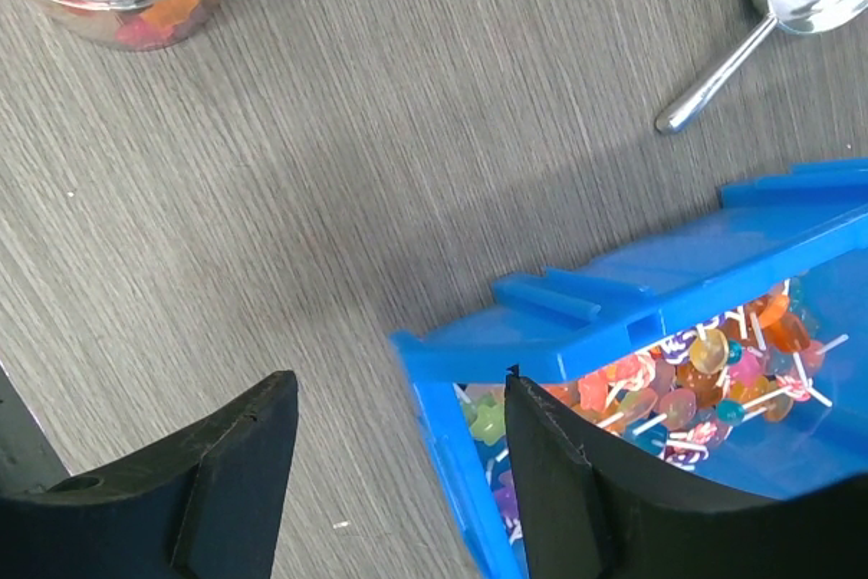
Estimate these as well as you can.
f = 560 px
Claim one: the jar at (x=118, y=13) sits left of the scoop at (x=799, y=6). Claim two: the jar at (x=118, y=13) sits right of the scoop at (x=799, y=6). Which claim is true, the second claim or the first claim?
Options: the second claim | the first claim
the first claim
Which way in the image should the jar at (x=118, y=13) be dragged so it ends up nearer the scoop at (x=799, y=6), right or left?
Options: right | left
right
